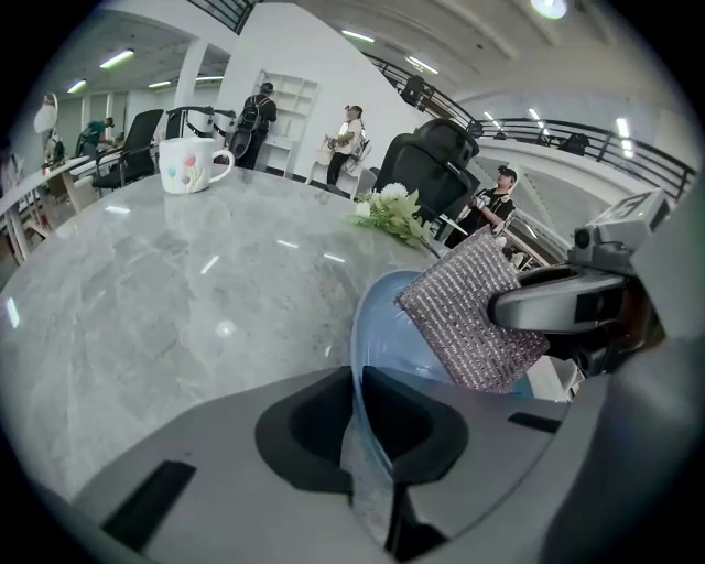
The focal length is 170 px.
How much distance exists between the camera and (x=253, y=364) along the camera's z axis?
0.317 feet

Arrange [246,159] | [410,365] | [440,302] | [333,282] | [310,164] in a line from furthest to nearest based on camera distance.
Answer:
[310,164] > [246,159] > [333,282] > [410,365] > [440,302]

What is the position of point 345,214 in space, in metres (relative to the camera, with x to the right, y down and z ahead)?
(-0.025, -0.163, 0.362)

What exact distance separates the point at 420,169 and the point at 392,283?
2.220ft

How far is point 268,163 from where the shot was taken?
2.617 metres

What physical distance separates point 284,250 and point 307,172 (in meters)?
3.494

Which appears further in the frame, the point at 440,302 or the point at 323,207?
the point at 323,207

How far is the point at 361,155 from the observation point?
266.1 centimetres

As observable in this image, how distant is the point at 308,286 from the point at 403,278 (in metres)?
0.101

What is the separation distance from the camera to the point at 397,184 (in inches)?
14.39

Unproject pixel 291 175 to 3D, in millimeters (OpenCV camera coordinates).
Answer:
(-1272, -2160, 2795)

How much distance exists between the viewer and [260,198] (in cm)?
26.3

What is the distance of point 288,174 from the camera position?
270.0cm

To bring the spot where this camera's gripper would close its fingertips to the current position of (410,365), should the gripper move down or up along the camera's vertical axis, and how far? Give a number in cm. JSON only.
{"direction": "down", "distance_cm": 2.3}

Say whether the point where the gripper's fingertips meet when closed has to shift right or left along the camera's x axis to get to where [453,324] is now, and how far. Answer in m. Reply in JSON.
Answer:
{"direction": "right", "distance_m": 0.062}

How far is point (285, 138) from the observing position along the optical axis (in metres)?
2.225

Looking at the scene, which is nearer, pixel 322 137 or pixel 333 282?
pixel 333 282

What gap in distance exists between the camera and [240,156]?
207.8cm

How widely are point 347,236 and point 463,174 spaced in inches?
28.53

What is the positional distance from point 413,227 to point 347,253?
0.204 m

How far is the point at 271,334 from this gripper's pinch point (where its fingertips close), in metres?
0.075

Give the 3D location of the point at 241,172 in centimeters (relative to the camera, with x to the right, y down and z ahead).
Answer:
(-30.0, -29.8, 33.6)

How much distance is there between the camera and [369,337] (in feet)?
0.461

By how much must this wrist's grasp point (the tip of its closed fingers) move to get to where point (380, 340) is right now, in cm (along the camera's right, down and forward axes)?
(1.4, -0.3, 3.5)

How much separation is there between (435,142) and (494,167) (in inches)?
169.87

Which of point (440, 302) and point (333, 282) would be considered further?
point (333, 282)

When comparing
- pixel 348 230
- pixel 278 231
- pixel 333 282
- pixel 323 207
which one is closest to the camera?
pixel 333 282
